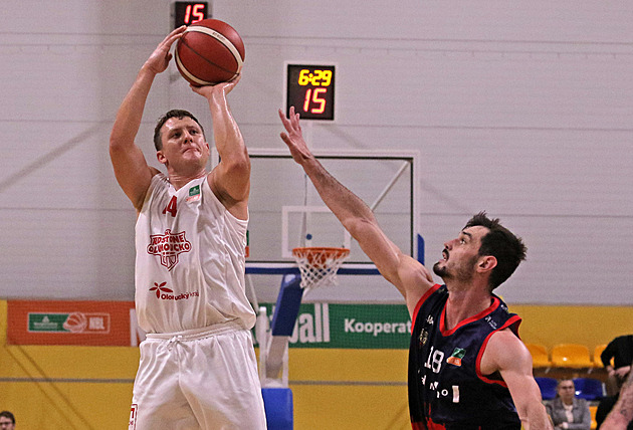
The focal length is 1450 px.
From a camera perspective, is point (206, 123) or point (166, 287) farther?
point (206, 123)

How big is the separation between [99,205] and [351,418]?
5.32 metres

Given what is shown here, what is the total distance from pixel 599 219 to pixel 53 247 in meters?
8.70

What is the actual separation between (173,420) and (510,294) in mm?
16425

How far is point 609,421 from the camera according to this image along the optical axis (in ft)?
16.3

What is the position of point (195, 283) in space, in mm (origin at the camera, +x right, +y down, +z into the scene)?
(-588, 334, 7051)

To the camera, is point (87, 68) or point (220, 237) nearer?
point (220, 237)

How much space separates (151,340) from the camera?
7191 mm

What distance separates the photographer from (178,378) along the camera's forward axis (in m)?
6.85

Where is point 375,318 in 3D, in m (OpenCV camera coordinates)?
(0.89, 1.57, 21.94)

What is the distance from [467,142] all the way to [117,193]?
571 cm

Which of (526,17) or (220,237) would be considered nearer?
(220,237)

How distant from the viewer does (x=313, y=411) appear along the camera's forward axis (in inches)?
846

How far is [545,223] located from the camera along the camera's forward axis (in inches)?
915

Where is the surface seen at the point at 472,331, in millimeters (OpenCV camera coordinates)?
(755, 560, 7008)

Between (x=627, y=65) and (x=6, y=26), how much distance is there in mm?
10202

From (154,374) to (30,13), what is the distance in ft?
58.1

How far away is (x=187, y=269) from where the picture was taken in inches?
278

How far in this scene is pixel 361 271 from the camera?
50.8ft

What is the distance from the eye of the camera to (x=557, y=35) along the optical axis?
78.7 feet

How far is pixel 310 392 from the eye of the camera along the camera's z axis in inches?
846
